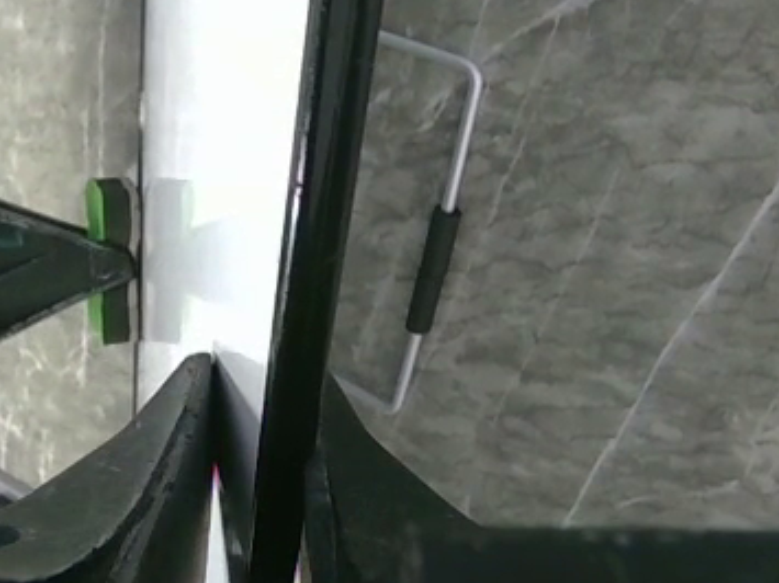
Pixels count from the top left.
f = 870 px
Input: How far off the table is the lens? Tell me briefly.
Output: It's 265 millimeters up.
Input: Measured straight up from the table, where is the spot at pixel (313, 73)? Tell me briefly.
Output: It's 198 millimeters up.
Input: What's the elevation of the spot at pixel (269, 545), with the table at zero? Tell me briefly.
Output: It's 204 millimeters up.
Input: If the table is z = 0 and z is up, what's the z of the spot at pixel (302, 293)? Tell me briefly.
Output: It's 200 millimeters up.
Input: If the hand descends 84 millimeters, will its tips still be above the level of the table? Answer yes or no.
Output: yes
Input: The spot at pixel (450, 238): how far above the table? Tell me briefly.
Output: It's 0 millimeters up.
